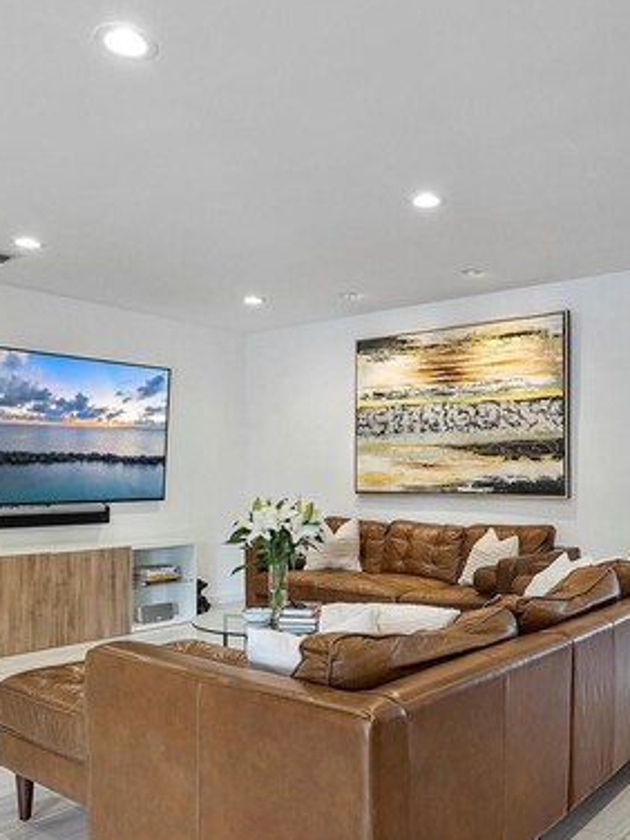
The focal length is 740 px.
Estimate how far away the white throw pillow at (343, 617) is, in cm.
232.5
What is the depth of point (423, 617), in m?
2.391
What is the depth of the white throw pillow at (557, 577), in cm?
404.3
